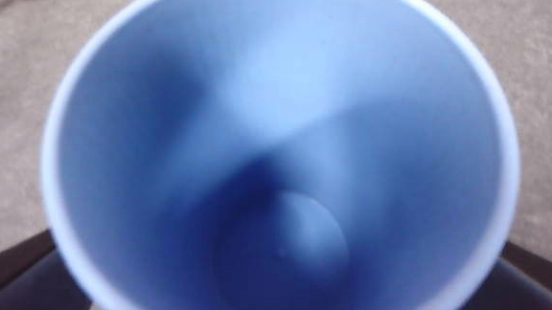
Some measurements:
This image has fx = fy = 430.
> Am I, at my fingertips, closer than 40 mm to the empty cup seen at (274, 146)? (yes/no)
Yes.
